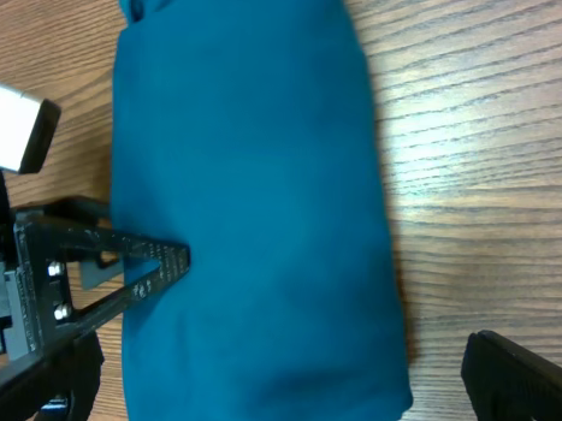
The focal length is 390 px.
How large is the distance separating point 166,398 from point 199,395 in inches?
0.94

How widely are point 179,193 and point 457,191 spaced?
0.537 ft

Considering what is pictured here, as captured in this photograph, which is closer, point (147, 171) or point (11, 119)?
point (11, 119)

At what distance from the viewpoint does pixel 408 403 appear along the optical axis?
0.741 feet

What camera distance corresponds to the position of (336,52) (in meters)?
0.224

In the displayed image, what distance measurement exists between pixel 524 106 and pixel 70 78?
0.332m

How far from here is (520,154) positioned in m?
0.211

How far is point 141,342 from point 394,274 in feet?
0.528

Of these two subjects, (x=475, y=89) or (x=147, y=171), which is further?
(x=147, y=171)

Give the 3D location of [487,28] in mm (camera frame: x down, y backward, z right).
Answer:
(-101, -214, 115)

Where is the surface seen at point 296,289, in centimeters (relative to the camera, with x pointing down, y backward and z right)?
(4.4, -21.8, 0.9)

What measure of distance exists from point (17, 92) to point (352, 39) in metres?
0.184

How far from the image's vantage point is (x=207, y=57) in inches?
9.13

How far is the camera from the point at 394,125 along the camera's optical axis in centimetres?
23.4

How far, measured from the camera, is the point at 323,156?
0.719ft

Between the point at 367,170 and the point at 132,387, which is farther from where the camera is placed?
the point at 132,387

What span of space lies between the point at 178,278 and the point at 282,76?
5.04 inches

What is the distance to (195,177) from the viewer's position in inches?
9.23

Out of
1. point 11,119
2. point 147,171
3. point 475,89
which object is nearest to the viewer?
point 11,119

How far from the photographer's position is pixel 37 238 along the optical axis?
0.175m

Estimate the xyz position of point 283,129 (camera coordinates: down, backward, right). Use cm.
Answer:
(-4.6, -22.1, 0.1)

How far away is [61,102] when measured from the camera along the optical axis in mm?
327

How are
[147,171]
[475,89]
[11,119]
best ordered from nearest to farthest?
[11,119] < [475,89] < [147,171]
